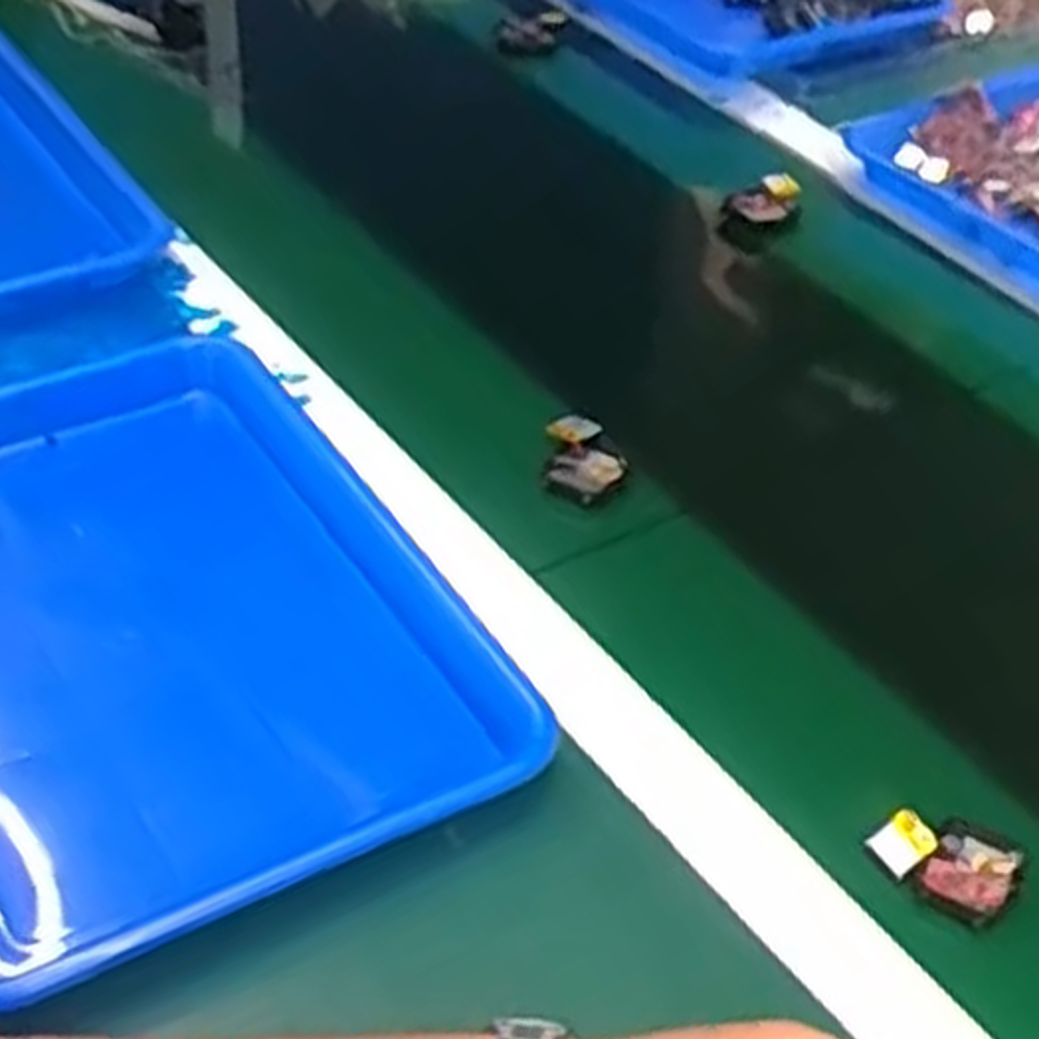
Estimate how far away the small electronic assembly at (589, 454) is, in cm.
74.4
